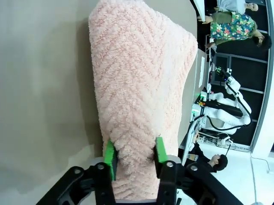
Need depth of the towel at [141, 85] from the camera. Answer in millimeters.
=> Estimated at 121mm.
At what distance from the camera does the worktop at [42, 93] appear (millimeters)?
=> It's roughly 98mm from the lens.
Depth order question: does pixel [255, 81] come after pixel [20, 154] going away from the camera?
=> Yep.
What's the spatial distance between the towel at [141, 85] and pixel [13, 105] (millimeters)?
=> Somewhere around 96mm.
